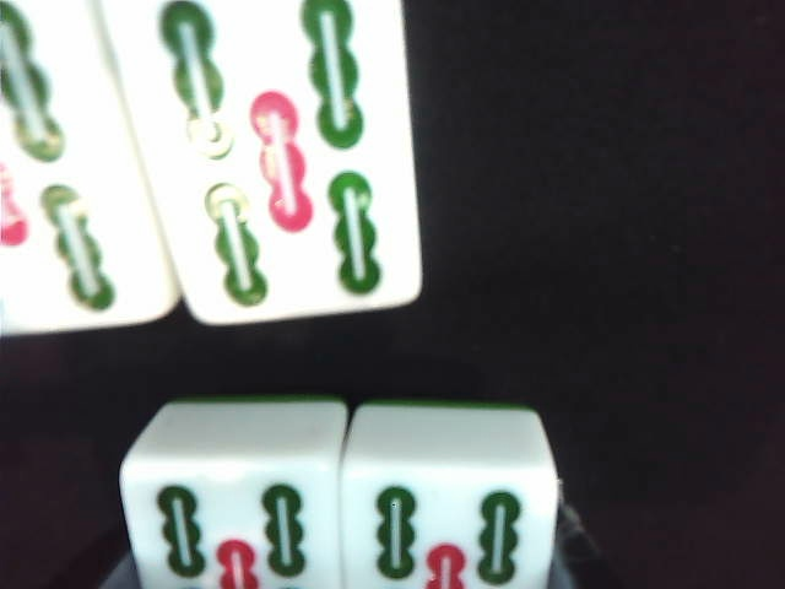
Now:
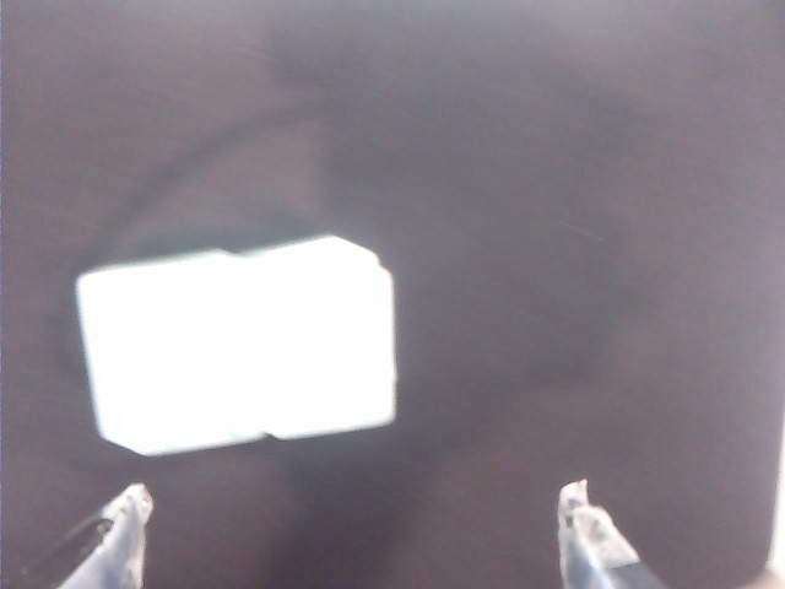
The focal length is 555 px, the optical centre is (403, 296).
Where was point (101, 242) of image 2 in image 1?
out of view
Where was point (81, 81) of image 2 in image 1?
out of view
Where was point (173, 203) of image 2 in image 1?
out of view
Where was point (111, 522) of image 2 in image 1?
on the gripper
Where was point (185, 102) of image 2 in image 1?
out of view
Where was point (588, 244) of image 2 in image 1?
out of view
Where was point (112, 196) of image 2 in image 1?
out of view
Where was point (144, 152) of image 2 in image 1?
out of view
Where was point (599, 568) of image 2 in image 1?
on the gripper
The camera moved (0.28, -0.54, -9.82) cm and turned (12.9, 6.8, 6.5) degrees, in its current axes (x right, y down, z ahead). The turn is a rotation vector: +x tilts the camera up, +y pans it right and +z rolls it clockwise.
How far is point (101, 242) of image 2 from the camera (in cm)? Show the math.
Same point in image 1: out of view, so can't triangulate
Depth ≈ 17.0 cm
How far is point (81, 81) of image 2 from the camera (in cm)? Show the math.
Same point in image 1: out of view, so can't triangulate
Depth ≈ 16.0 cm
